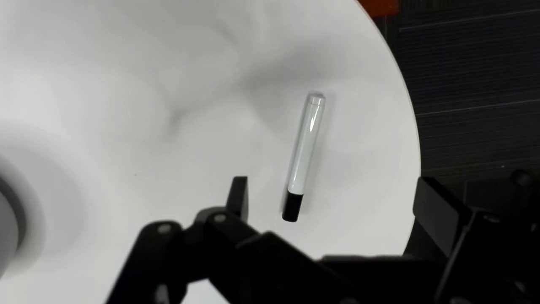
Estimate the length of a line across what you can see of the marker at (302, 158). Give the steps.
Actual span ≈ 14.4 cm
Edge pixels: (289, 220), (317, 93)
Apparent span = √((317 - 289)² + (220 - 93)²) = 130 px
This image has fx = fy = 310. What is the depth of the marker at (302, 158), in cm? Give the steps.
Depth = focal length × actual span / apparent span = 310 × 14.4 / 130 = 34.3 cm
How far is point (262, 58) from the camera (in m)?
0.308
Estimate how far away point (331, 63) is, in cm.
31.2
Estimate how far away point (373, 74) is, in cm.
31.8
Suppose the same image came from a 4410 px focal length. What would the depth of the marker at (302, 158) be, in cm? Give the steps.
Depth = focal length × actual span / apparent span = 4410 × 14.4 / 130 = 488.5 cm
